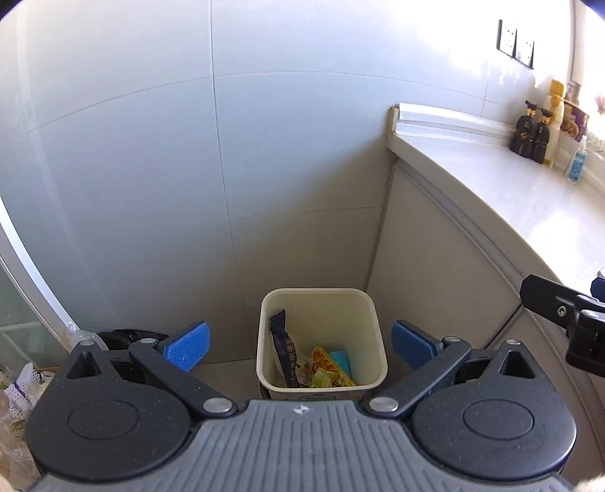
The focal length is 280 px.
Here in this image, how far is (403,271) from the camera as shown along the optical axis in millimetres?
515

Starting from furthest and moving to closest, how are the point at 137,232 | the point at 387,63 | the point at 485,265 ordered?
the point at 137,232 > the point at 387,63 > the point at 485,265

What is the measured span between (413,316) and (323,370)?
0.20 meters

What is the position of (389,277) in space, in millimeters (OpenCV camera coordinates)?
(196, 59, 580)

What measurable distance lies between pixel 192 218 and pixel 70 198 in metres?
0.27

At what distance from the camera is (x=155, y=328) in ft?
2.17

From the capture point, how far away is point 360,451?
4.2 centimetres

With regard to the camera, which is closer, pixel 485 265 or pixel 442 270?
pixel 485 265

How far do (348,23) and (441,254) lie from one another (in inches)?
15.47

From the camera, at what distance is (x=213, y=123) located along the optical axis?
38.3 centimetres

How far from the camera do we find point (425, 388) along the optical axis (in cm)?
6.0

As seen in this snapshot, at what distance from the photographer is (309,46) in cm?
33.1

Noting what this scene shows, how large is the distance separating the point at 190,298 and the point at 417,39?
729 millimetres

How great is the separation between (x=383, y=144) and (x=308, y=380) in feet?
1.56

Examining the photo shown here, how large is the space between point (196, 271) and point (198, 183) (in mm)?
211

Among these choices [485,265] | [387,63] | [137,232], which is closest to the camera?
[485,265]

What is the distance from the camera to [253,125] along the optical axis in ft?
1.32

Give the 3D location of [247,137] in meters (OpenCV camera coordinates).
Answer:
(-0.085, -0.184, 0.413)

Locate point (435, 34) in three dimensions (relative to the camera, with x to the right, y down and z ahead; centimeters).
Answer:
(24.2, -38.8, 32.9)

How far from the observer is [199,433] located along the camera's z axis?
0.05m

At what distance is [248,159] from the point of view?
438 mm

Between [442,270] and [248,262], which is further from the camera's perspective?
[248,262]
